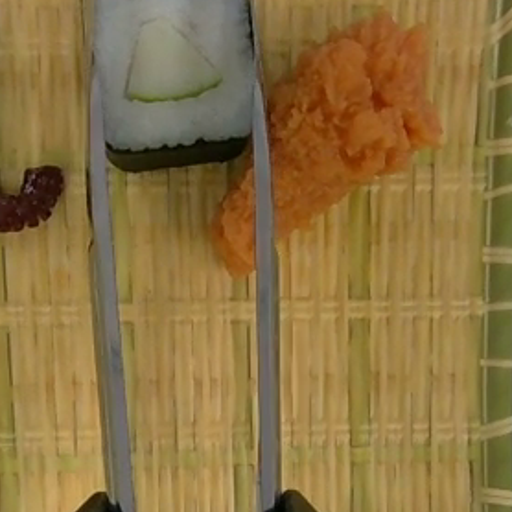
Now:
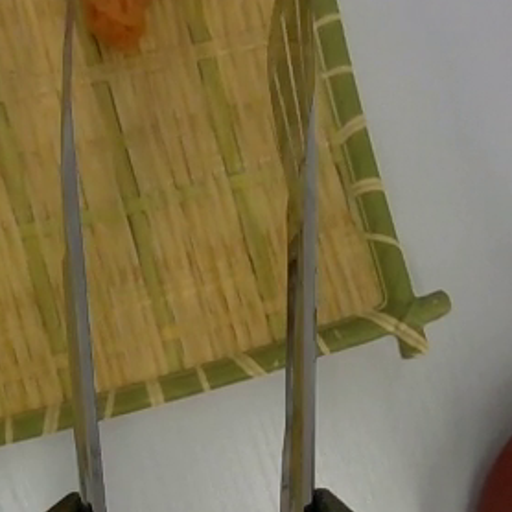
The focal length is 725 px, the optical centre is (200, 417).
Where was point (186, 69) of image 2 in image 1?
[336, 324]
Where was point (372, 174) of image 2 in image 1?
[508, 486]
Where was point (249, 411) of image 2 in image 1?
out of view
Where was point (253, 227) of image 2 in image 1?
[364, 506]
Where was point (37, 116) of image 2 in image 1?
[165, 345]
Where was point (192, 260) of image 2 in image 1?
out of view
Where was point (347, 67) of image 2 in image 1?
[511, 359]
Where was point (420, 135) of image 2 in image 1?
out of view
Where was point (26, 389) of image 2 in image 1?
out of view
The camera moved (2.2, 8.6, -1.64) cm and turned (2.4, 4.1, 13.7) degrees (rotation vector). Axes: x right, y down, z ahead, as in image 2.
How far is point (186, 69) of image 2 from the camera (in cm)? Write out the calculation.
Same point in image 1: (336, 324)
Lens distortion: small
With the camera's turn undone = (336, 324) rotated by (-2.4, -4.1, -13.7) degrees = (261, 332)
Shift in y = 332 − 69 = 263 px
Pixels from centre = 332 − 417 = -85 px
Depth = (focal length × move down − pixels from centre × move ahead) / shift = (725 × 8.6 − (-85) × (-1.64)) / 263 = (6235 − 139.4) / 263 = 6095.6 / 263 = 23.2 cm
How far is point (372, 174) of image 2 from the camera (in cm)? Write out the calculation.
Same point in image 1: (508, 486)
Lens distortion: small
With the camera's turn undone = (508, 486) rotated by (-2.4, -4.1, -13.7) degrees = (460, 447)
Shift in y = 447 − 174 = 273 px
Pixels from centre = 447 − 417 = 30 px
Depth = (focal length × move down − pixels from centre × move ahead) / shift = (725 × 8.6 − 30 × (-1.64)) / 273 = (6235 − (-49.2)) / 273 = 6284.2 / 273 = 23.0 cm
